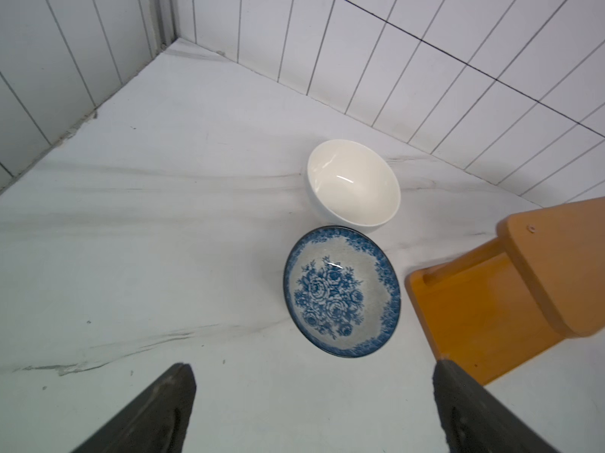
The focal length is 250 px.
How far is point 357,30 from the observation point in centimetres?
37.9

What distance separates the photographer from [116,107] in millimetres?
328

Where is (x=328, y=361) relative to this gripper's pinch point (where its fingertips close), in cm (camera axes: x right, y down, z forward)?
(2.6, 7.9, 16.4)

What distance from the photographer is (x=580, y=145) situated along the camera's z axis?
1.379ft

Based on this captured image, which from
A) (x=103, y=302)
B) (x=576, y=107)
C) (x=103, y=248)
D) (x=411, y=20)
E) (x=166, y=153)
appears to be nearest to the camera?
(x=103, y=302)

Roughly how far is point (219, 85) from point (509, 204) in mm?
551

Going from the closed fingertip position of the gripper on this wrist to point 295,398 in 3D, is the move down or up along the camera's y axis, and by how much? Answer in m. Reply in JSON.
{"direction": "down", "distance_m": 0.099}

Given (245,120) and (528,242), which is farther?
(245,120)

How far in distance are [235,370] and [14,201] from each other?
10.18 inches

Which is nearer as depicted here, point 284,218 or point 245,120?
point 284,218

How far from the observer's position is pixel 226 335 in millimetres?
244

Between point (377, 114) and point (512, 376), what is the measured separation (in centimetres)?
41.5

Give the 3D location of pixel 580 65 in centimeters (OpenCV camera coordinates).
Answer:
(38.1, -20.8, 34.3)

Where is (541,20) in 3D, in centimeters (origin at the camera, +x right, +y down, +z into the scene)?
(30.6, -24.7, 32.1)

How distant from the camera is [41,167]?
0.27 meters

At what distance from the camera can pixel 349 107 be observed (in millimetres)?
469

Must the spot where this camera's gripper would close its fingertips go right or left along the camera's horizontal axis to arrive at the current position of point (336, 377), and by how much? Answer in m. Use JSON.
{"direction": "right", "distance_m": 0.033}

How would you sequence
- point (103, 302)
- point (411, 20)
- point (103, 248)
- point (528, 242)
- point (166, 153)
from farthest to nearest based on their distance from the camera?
point (411, 20) → point (166, 153) → point (103, 248) → point (103, 302) → point (528, 242)

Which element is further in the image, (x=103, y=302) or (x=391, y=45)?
(x=391, y=45)

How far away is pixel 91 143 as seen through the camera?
0.29m

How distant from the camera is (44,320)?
0.21 meters

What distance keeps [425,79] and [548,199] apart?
14.37 inches

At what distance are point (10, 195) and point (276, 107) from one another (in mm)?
329

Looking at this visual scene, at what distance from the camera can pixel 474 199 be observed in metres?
0.45

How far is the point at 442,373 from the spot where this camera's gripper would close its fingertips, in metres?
0.05

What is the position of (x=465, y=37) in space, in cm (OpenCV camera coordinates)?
(22.8, -24.8, 35.3)

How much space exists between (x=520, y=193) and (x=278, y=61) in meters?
0.54
